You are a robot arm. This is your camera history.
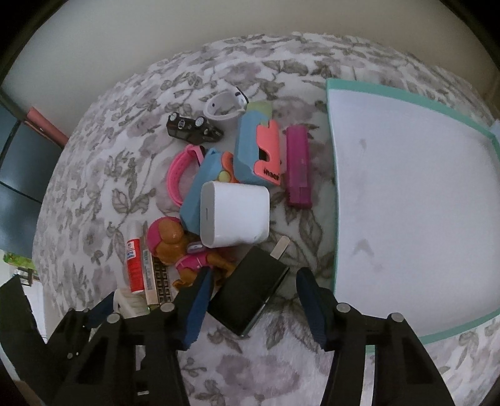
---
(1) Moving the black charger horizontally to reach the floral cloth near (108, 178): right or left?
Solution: Left
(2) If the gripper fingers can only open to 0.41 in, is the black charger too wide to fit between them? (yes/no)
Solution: Yes
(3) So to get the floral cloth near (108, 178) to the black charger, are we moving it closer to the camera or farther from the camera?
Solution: Closer
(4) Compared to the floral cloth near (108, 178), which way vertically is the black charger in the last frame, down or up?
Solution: Down
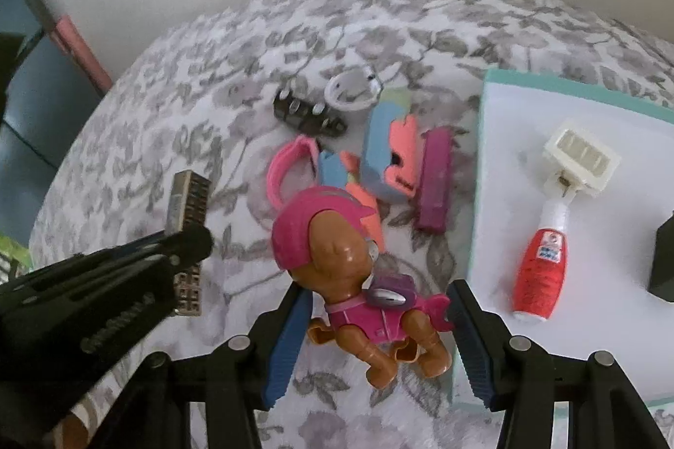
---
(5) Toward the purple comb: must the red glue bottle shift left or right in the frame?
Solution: Left
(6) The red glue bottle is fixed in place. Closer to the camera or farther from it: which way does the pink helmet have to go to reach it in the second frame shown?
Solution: Farther
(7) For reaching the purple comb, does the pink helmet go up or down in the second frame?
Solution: Up
